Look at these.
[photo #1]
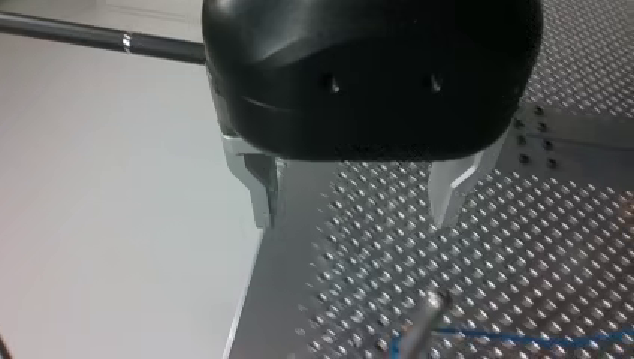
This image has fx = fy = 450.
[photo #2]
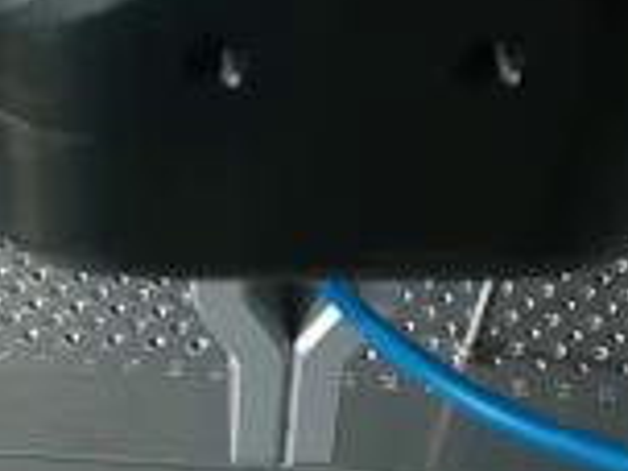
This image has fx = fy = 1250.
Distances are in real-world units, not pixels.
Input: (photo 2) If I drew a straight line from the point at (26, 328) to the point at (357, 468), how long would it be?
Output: Approximately 0.169 meters
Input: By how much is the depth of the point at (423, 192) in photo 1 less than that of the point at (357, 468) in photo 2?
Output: 0.088 meters
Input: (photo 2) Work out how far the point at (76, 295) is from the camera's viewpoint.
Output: Approximately 0.599 meters
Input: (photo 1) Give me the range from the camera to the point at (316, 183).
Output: Approximately 0.450 meters
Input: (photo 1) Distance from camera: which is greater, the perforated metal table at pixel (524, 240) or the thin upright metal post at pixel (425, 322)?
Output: The perforated metal table
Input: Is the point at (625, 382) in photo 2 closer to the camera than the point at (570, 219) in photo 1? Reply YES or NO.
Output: NO
